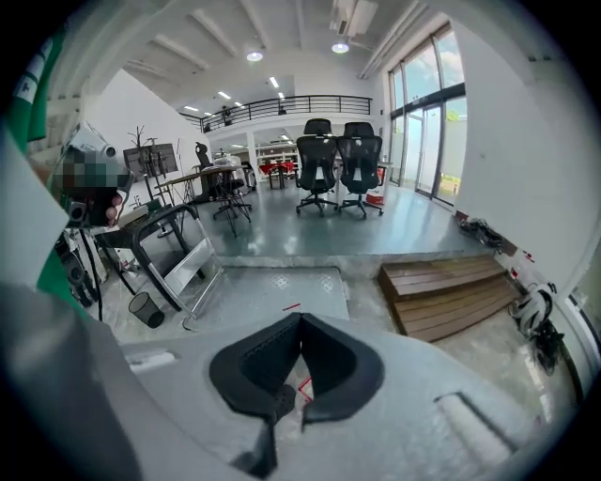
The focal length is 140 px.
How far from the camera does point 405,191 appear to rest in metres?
3.499

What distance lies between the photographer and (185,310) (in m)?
0.707

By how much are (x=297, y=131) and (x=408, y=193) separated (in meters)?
5.003

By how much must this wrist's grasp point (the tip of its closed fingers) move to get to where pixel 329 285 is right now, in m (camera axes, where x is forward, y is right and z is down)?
(0.909, 0.206, 0.263)

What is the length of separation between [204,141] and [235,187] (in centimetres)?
354.2

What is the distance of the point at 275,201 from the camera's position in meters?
2.707

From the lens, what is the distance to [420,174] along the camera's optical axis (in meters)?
3.105

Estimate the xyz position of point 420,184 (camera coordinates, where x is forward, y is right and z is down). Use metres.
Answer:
(3.192, 3.360, -1.646)

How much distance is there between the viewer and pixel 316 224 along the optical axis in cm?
165.9

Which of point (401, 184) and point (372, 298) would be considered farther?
point (401, 184)

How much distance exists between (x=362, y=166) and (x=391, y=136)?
15.616ft

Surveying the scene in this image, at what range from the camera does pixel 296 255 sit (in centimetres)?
117.7

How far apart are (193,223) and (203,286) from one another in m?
1.377

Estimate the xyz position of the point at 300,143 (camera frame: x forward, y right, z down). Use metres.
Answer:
(1.466, -0.025, -1.161)

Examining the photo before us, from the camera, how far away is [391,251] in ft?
3.737

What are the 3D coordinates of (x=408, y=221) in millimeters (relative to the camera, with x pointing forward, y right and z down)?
(1681, 1473, -292)

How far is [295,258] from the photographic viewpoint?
1169 mm

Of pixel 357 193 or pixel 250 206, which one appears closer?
pixel 357 193

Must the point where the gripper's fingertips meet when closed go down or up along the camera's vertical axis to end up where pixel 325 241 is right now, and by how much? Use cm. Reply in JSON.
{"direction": "up", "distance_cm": 5.7}

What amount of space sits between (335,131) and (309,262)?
22.704 ft

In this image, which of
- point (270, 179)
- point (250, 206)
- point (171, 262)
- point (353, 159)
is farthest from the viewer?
point (270, 179)

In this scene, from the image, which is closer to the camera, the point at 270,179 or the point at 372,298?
the point at 372,298

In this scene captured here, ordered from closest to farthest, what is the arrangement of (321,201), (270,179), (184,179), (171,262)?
(171,262) → (184,179) → (321,201) → (270,179)

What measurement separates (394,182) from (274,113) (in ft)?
18.353

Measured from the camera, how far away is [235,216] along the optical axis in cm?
205.7

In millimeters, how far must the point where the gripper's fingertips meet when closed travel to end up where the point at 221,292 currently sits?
1127

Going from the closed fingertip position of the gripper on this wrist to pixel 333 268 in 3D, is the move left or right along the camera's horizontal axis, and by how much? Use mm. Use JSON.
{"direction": "right", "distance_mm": 275}
